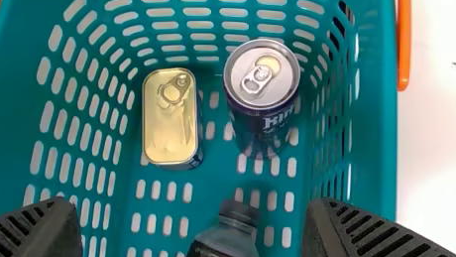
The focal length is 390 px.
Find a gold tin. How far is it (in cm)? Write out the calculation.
Location: (171, 145)
Edges: (165, 68), (174, 167)
Size in the image = sqrt((174 - 165)^2 + (167 - 68)^2) = 99 px
Physical size ≈ 10.4 cm
Distance = focal length * physical size / size in the image = 390 * 10.4 / 99 = 41.0 cm
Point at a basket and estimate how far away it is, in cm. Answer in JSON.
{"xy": [94, 15], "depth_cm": 33.7}
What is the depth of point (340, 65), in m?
0.308
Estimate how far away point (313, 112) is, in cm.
39.5
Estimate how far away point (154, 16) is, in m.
0.359
